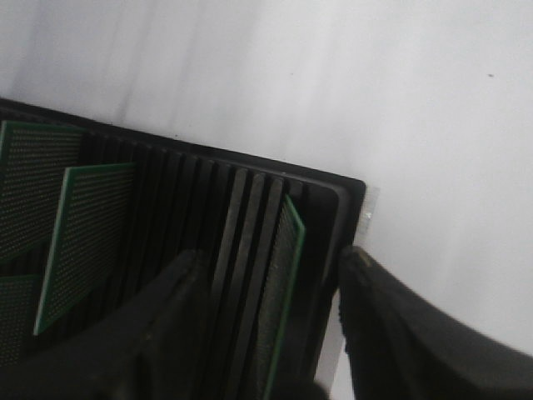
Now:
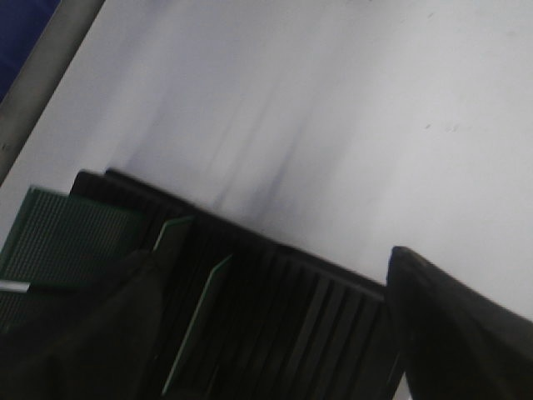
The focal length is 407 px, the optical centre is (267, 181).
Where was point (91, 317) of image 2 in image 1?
on the gripper
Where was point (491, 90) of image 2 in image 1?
out of view
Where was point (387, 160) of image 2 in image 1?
[305, 28]
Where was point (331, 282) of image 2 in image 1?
[251, 172]
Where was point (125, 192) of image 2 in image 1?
[2, 115]
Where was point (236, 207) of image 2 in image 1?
[143, 115]
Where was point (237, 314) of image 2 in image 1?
[151, 228]
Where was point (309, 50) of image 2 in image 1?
out of view
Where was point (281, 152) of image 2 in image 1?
[185, 41]
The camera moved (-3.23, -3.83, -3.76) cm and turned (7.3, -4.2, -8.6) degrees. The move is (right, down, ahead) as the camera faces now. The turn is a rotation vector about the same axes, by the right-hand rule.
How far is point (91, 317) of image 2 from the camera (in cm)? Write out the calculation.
In image 1: it moves with the camera, so can't triangulate
Depth ~ 7.8 cm
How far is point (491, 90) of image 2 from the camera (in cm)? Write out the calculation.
In image 1: out of view, so can't triangulate
Depth ~ 27.5 cm
